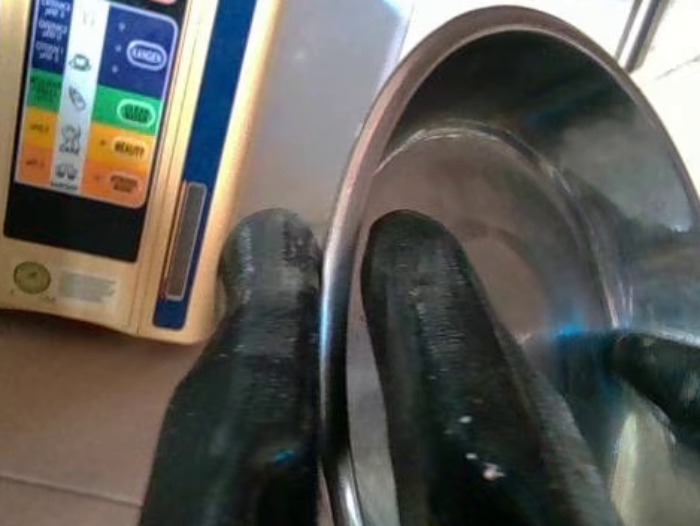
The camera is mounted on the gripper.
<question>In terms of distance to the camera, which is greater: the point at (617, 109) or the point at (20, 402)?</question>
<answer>My answer is the point at (20, 402).</answer>
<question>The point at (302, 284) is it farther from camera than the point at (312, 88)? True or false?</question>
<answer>false</answer>
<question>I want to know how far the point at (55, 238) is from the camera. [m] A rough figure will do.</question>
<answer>It's 0.31 m away.</answer>
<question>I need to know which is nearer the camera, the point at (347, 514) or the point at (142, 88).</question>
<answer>The point at (347, 514) is the nearer one.</answer>
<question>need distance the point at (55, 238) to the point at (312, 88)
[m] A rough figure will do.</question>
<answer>About 0.24 m, straight-line.</answer>
